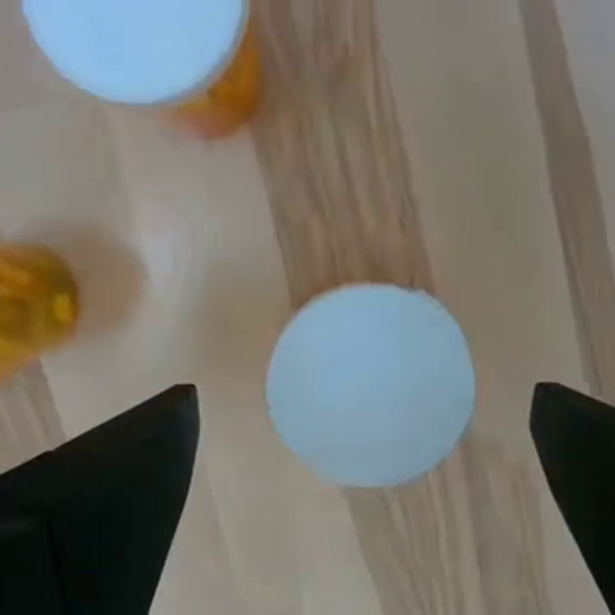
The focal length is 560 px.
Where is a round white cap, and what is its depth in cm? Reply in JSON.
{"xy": [371, 374], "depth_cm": 11.8}
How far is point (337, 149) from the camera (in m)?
0.175
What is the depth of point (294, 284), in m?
0.181
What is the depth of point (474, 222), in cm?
17.8
